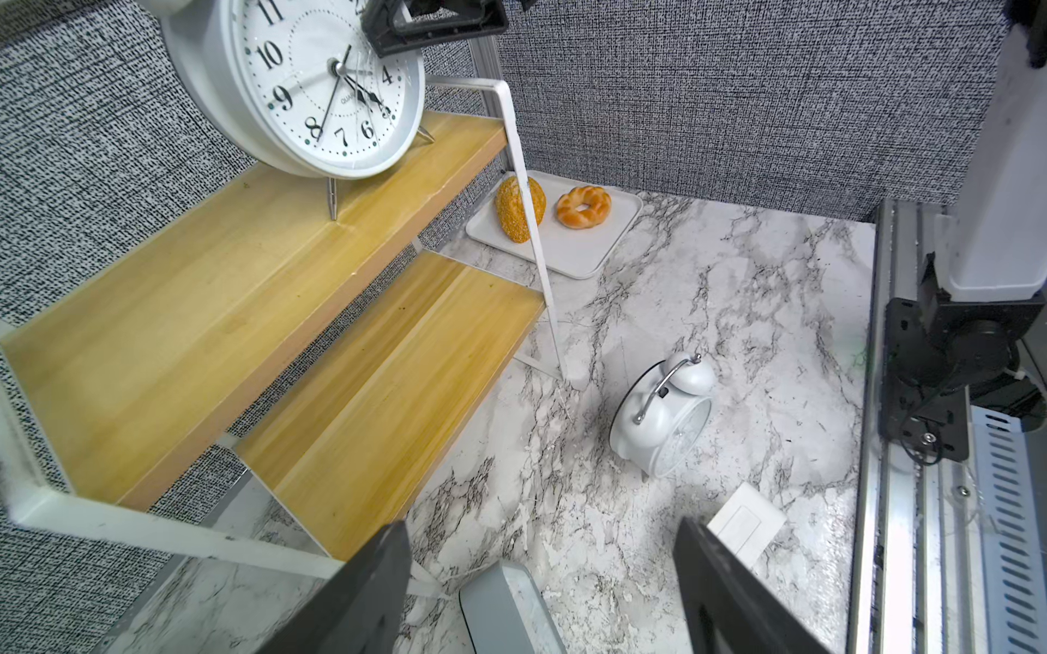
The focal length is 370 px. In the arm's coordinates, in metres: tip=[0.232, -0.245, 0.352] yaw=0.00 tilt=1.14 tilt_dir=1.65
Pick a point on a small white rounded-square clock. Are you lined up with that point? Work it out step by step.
Small white rounded-square clock: at (285, 76)
Spot straight below the gripper: (594, 611)
Gap right in the picture ≈ -0.122 m
Gap up in the picture ≈ 0.197 m
Picture right, in the arm's axes = (cos(yaw), sin(yaw)) = (cos(0.00), sin(0.00)) = (1.000, 0.000)
Picture up, in the arm's axes = (-sin(yaw), cos(yaw)) = (0.000, 1.000)
Move = gap right · picture right + gap up · picture up = -0.122 · (1.000, 0.000) + 0.197 · (0.000, 1.000) = (-0.122, 0.197) m
New position = tip + move = (0.232, -0.245) + (-0.122, 0.197) = (0.110, -0.048) m
Length of the move = √((-0.122)² + 0.197²) = 0.232 m
Lined up (within 0.02 m)? 0.232 ≥ 0.02, so no
